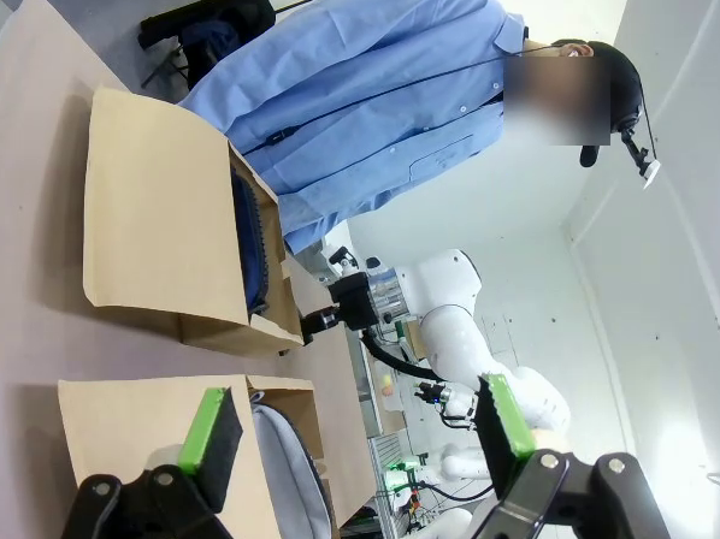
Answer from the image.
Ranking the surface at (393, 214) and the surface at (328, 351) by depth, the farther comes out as the surface at (393, 214).
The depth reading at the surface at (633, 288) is 3.29 m.
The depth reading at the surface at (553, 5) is 2.49 m.
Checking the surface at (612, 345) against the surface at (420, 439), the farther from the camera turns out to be the surface at (612, 345).
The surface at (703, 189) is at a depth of 2.21 m.
